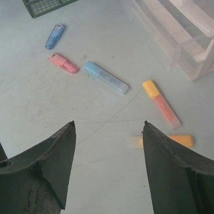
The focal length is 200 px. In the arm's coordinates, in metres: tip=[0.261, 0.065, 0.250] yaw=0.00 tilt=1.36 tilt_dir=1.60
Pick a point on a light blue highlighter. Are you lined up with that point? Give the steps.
Light blue highlighter: pixel (106, 77)
Where the gripper would land if lowered vertically: (124, 171)
Error right in the image ≈ -0.034 m
Error up in the image ≈ 0.200 m
Image right, in the arm's axes = (cos(yaw), sin(yaw)) = (cos(0.00), sin(0.00)) = (1.000, 0.000)
Image up, in the arm's axes = (-sin(yaw), cos(yaw)) = (0.000, 1.000)
Move = error right × image right + error up × image up = -0.034 × (1.000, 0.000) + 0.200 × (0.000, 1.000) = (-0.034, 0.200) m
New position = tip + move = (0.261, 0.065) + (-0.034, 0.200) = (0.227, 0.265) m
Distance to move = √((-0.034)² + 0.200²) = 0.203 m
Lined up (within 0.02 m)? 0.203 ≥ 0.02, so no
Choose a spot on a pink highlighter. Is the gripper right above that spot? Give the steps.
Pink highlighter: pixel (63, 62)
Where the gripper would land if lowered vertically: (124, 171)
Error right in the image ≈ -0.140 m
Error up in the image ≈ 0.251 m
Image right, in the arm's axes = (cos(yaw), sin(yaw)) = (cos(0.00), sin(0.00)) = (1.000, 0.000)
Image up, in the arm's axes = (-sin(yaw), cos(yaw)) = (0.000, 1.000)
Move = error right × image right + error up × image up = -0.140 × (1.000, 0.000) + 0.251 × (0.000, 1.000) = (-0.140, 0.251) m
New position = tip + move = (0.261, 0.065) + (-0.140, 0.251) = (0.121, 0.316) m
Distance to move = √((-0.140)² + 0.251²) = 0.287 m
Lined up (within 0.02 m)? 0.287 ≥ 0.02, so no
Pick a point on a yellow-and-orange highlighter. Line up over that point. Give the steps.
Yellow-and-orange highlighter: pixel (161, 104)
Where the gripper would land if lowered vertically: (124, 171)
Error right in the image ≈ 0.078 m
Error up in the image ≈ 0.126 m
Image right, in the arm's axes = (cos(yaw), sin(yaw)) = (cos(0.00), sin(0.00)) = (1.000, 0.000)
Image up, in the arm's axes = (-sin(yaw), cos(yaw)) = (0.000, 1.000)
Move = error right × image right + error up × image up = 0.078 × (1.000, 0.000) + 0.126 × (0.000, 1.000) = (0.078, 0.126) m
New position = tip + move = (0.261, 0.065) + (0.078, 0.126) = (0.339, 0.191) m
Distance to move = √(0.078² + 0.126²) = 0.148 m
Lined up to begin with (within 0.02 m)? 0.148 ≥ 0.02, so no
